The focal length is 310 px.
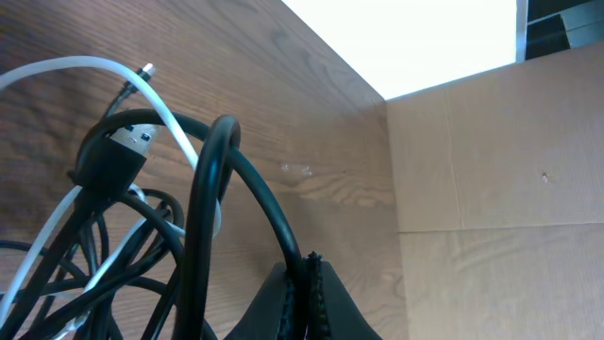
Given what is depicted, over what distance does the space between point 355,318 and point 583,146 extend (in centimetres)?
88.2

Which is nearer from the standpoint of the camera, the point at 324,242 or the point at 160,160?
the point at 160,160

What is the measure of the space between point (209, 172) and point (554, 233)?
2.862ft

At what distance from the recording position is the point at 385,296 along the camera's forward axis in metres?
0.74

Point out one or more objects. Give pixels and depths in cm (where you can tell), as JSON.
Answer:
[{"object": "black plug", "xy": [115, 157], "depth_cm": 16.8}, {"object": "white cable", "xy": [168, 111]}, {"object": "thick black cable", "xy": [265, 200]}]

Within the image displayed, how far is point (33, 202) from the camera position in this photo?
8.57 inches

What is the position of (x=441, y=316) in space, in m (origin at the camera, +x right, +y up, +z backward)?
(0.360, -0.386, -0.802)

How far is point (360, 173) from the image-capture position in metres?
0.72

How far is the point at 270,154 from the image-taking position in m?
0.45

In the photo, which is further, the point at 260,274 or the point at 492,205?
the point at 492,205

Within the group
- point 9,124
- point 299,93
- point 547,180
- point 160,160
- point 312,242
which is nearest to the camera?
point 9,124

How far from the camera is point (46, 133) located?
9.05 inches

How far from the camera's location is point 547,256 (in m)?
0.70

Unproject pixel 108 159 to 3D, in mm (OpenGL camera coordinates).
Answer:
(-108, 6, -167)

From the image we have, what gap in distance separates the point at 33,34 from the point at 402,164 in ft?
2.77

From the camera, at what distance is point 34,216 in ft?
0.71

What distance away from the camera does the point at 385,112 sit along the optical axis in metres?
0.95

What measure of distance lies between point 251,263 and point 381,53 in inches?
22.84
